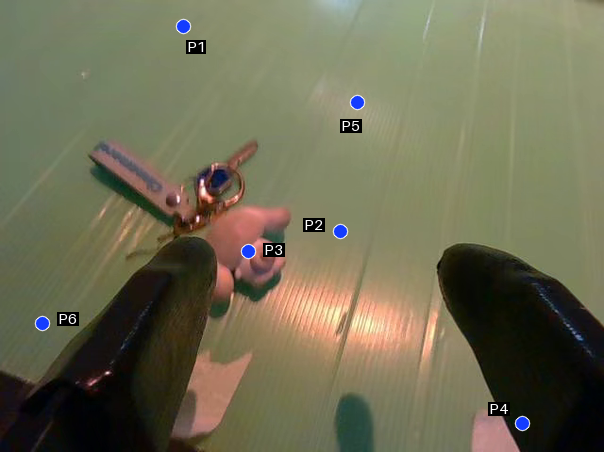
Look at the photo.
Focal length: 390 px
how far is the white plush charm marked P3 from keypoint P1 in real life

around 0.225 meters

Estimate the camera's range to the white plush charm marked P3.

around 0.175 meters

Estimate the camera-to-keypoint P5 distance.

around 0.278 meters

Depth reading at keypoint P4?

around 0.073 meters

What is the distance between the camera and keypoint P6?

around 0.167 meters

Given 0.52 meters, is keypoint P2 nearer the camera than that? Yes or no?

yes

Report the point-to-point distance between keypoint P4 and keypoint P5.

around 0.240 meters

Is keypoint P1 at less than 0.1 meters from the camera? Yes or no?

no

